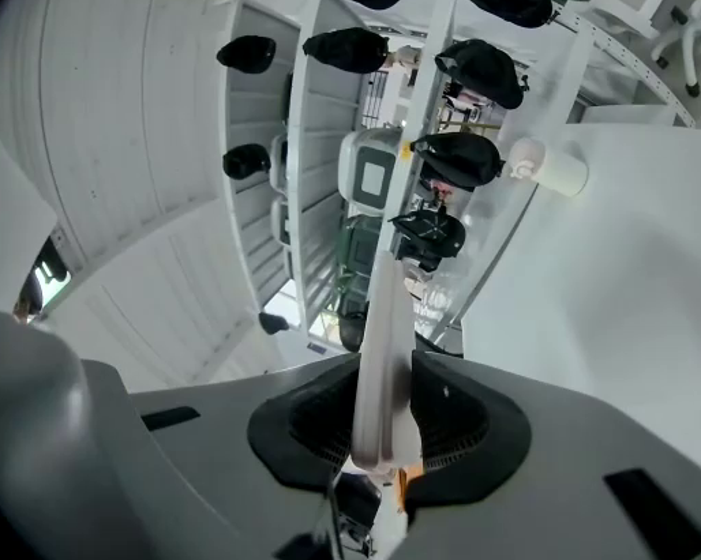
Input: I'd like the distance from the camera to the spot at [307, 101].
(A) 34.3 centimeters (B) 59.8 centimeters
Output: (B)
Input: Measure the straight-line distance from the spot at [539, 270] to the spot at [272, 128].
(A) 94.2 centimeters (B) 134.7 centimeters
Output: (B)
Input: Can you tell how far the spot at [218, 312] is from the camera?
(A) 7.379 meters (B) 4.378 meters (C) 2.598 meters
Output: (C)
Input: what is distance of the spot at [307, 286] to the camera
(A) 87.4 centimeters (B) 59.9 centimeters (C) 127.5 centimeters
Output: (C)
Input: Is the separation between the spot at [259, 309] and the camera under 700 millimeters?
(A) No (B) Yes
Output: (A)
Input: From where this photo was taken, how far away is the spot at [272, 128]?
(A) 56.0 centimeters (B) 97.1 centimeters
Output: (B)
